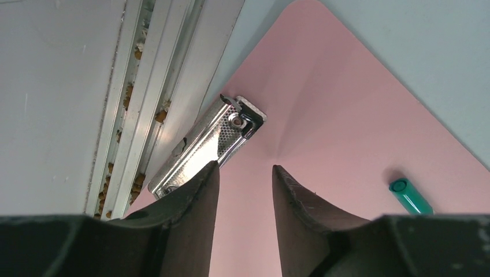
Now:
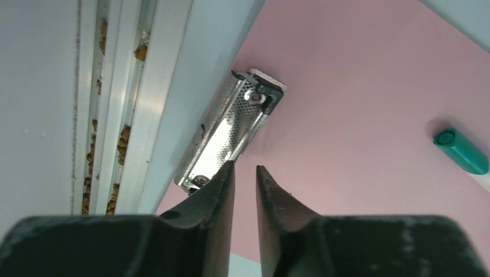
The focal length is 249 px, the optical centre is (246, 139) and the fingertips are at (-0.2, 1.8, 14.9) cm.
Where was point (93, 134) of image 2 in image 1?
[108, 175]
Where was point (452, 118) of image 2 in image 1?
[404, 169]
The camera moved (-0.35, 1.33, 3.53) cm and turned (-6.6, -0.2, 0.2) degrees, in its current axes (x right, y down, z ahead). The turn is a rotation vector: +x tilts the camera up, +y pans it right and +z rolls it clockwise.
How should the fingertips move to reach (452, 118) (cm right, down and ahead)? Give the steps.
In image 1: (404, 169)
Lens distortion: small
Corrected for the turn = (404, 169) rotated by (6.6, 0.2, -0.2) degrees = (404, 140)
Parallax in x = 404 - 452 = -48 px
Pixels from centre = 404 - 246 = 158 px
Depth = (focal length * move right - pixels from centre * move ahead) / parallax = (249 * (-0.35) - 158 * 3.53) / (-48) = (-87.15 - 557.74) / (-48) = -644.89 / (-48) = 13.4 cm
Right of the camera = (x - centre x) * depth / focal length = (452 - 246) * 13.4 / 249 = 11.1 cm
Down from the camera = (y - centre y) * depth / focal length = (118 - 139) * 13.4 / 249 = -1.1 cm
Offset = (right, down, depth) - fingertips = (11.1, -1.1, 13.4) - (-0.2, 1.8, 14.9) = (11.3, -2.9, -1.5) cm
Between the fingers? no
